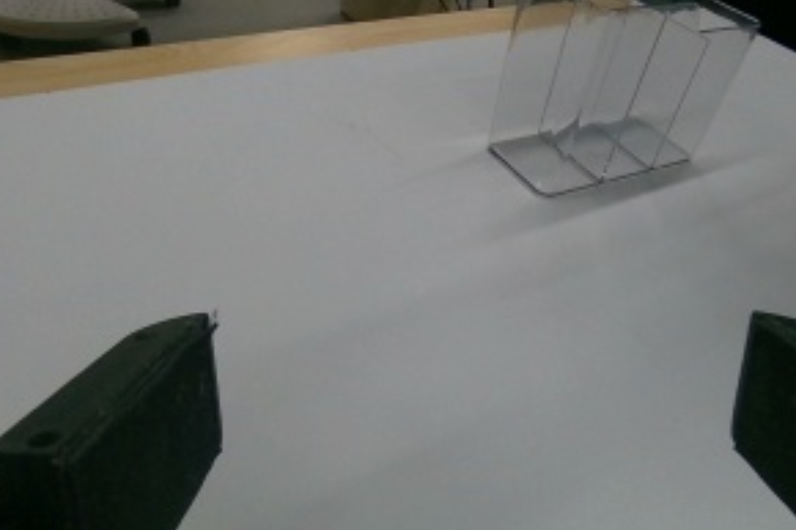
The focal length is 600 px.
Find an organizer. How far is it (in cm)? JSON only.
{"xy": [627, 50], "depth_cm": 27.8}
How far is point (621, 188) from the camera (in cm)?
34.6
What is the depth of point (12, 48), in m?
1.599
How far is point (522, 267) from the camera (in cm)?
28.5
